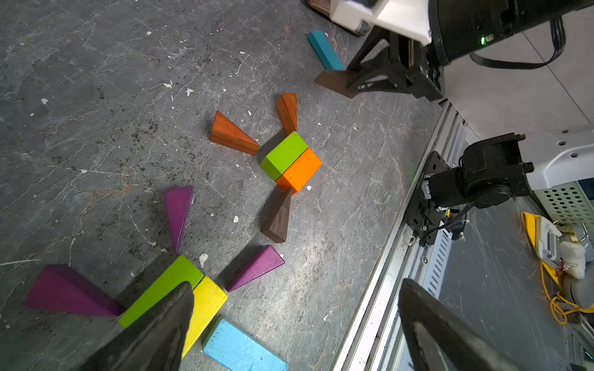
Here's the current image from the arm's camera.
Find the depth of the point at (448, 286).
1. 0.36 m
2. 0.22 m
Answer: 1
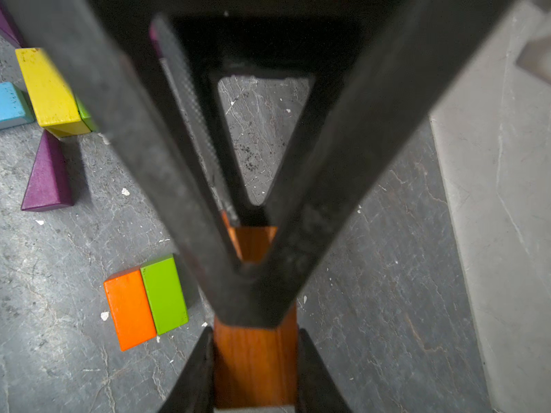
Find the depth of the point at (445, 279).
1. 0.44 m
2. 0.21 m
Answer: 1
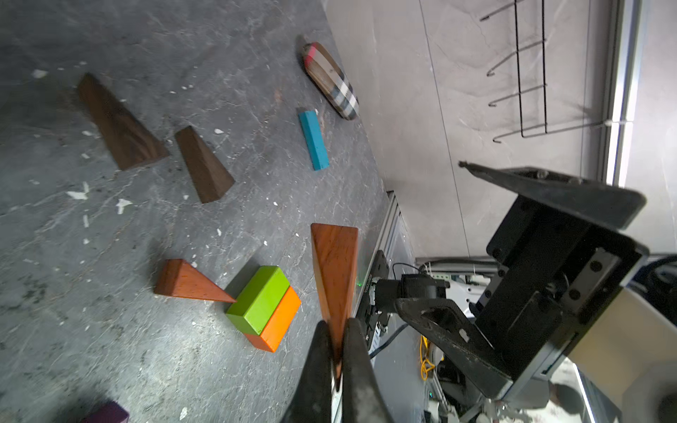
Find the depth of the point at (275, 261).
1. 0.51 m
2. 0.30 m
Answer: 2
